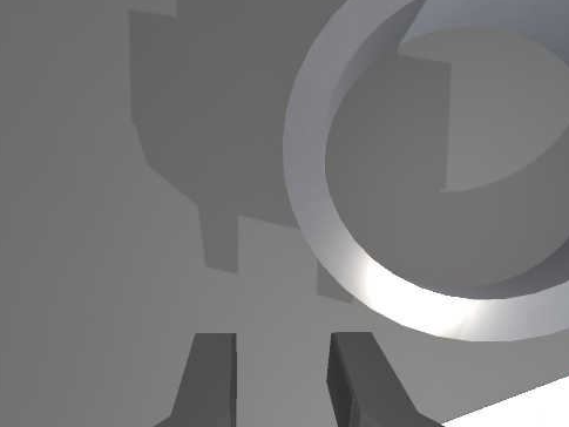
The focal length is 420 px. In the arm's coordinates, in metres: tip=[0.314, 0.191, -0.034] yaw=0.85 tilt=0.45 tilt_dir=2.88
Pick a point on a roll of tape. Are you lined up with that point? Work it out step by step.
Roll of tape: pixel (390, 15)
Spot straight below the gripper: (291, 337)
Offset right in the image ≈ 0.027 m
Offset up in the image ≈ 0.086 m
Image right, in the arm's axes = (cos(yaw), sin(yaw)) = (cos(0.85), sin(0.85)) = (0.660, 0.751)
Image up, in the arm's axes = (-sin(yaw), cos(yaw)) = (-0.751, 0.660)
Move = offset right × image right + offset up × image up = 0.027 × (0.660, 0.751) + 0.086 × (-0.751, 0.660) = (-0.047, 0.077) m
Goal = tip + move = (0.314, 0.191) + (-0.047, 0.077) = (0.267, 0.268) m
Length of the move = √((-0.047)² + 0.077²) = 0.090 m
Lined up (within 0.02 m)? 0.090 ≥ 0.02, so no
